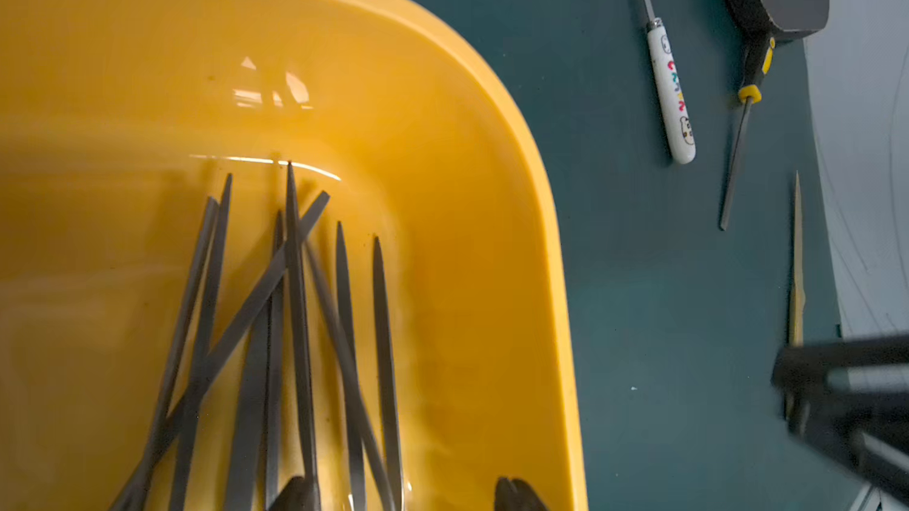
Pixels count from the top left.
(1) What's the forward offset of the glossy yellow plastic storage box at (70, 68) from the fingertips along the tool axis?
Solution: 3.3 cm
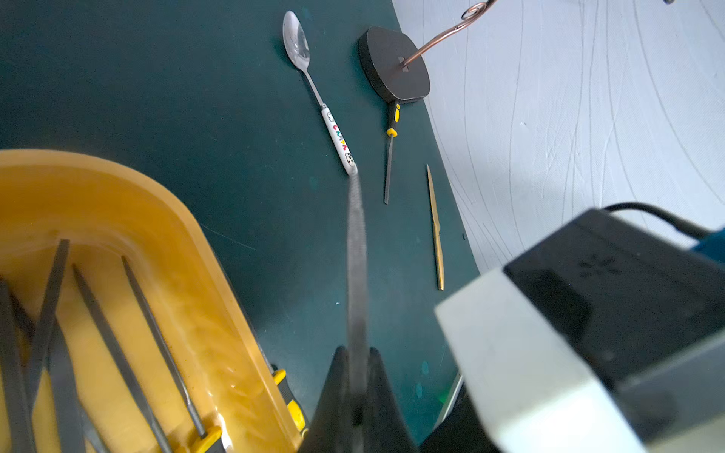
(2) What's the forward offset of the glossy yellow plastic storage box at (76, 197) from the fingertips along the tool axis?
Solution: 4.5 cm
